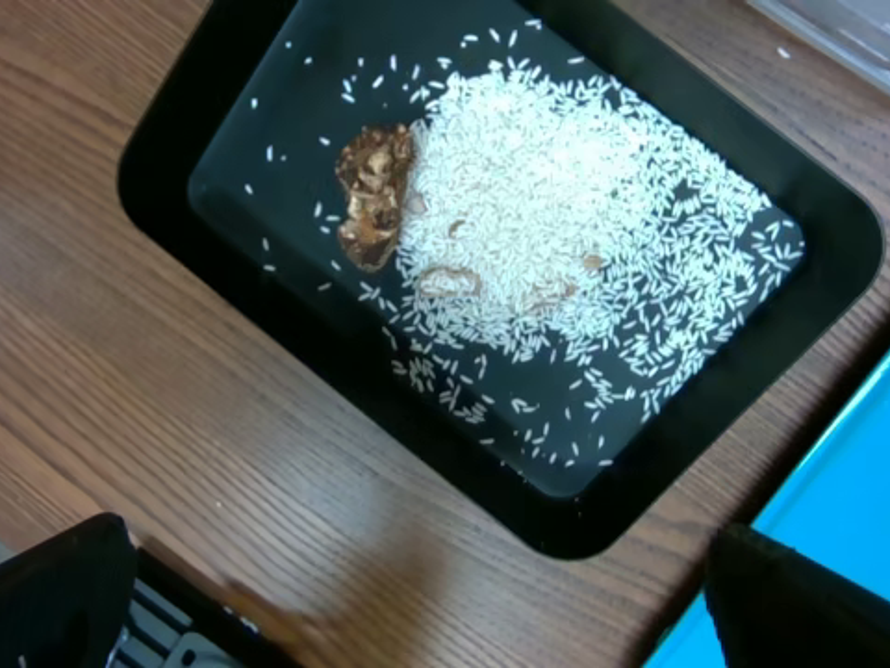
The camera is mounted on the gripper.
Operator: Tell me the sideways distance I'd have to cover to line up with the brown food scrap at <377, 156>. (Unit: inches)
Robot: Probably 0.7 in to the left.
Operator: Estimate how much forward motion is left before the fingertips draw even with the brown food scrap at <377, 156>. (Unit: inches)
Robot: 7.4 in in the pointing direction.
Operator: How far are the pincers' tips from the black tray at <572, 511>? (Unit: inches)
Robot: About 8.3 in.
Operator: how far is the brown food scrap at <377, 156> off the gripper line vertically in the hand cam
(Unit: inches)
Robot: Estimate: 1.1 in up.
